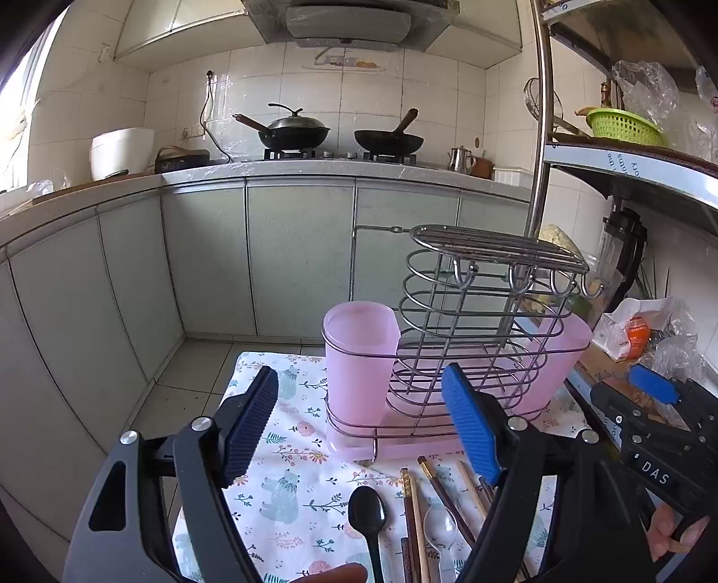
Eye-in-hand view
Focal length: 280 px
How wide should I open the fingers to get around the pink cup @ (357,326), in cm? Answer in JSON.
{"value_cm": 5.4}
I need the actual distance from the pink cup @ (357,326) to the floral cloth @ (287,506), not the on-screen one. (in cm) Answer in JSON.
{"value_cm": 19.3}
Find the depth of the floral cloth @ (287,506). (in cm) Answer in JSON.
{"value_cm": 20.4}
